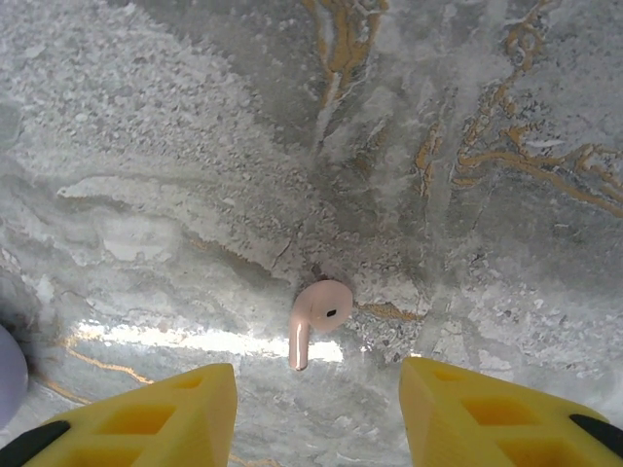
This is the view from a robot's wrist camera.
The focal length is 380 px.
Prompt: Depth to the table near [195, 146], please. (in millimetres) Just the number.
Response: 111

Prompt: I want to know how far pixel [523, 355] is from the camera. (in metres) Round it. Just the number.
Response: 0.13

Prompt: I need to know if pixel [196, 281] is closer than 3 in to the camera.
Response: nope

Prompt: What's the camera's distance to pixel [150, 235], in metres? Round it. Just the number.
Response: 0.12

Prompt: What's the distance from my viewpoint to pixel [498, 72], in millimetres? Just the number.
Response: 105

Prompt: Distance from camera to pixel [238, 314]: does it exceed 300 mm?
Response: nope

